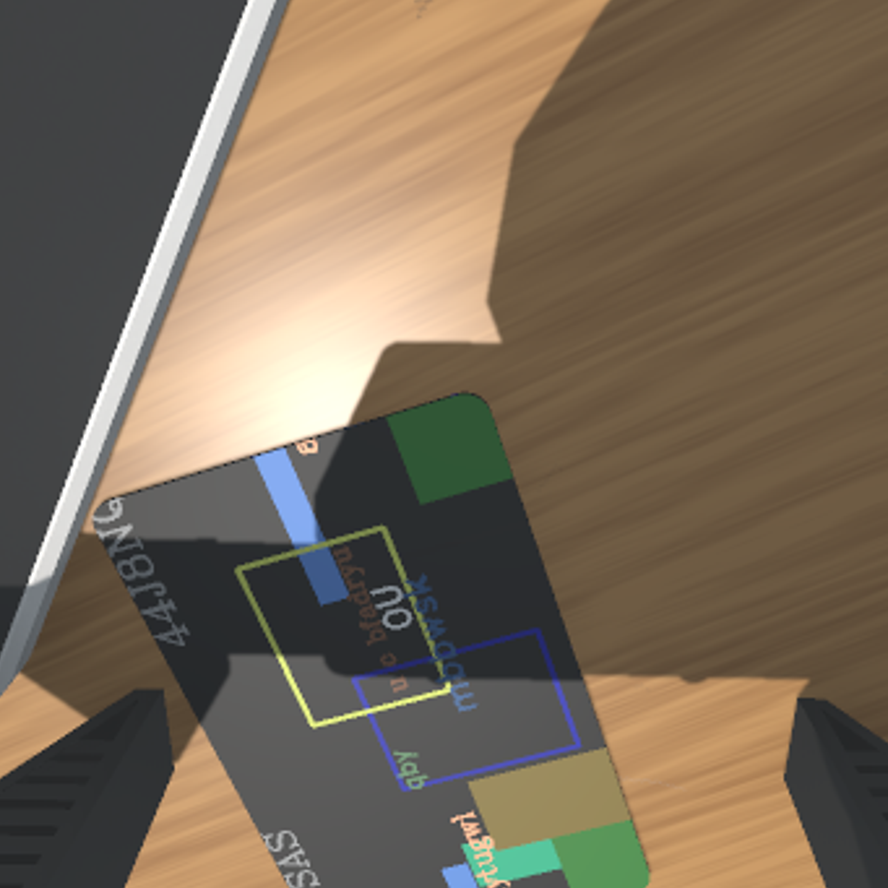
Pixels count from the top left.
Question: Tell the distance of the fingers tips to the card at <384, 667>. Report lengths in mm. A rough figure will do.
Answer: Approximately 18mm.

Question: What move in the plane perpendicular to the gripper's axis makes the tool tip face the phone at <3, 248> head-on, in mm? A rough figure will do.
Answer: Left: 51mm, then up: 71mm.

